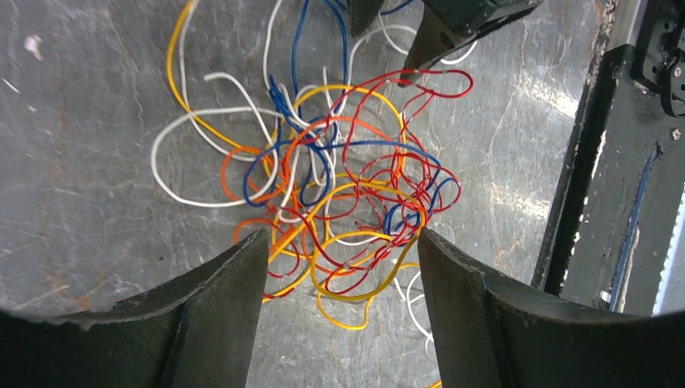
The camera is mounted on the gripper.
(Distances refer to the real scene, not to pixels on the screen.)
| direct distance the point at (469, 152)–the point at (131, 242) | 22.6 cm |
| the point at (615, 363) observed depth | 4.6 cm |
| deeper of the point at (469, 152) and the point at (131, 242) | The point at (469, 152) |
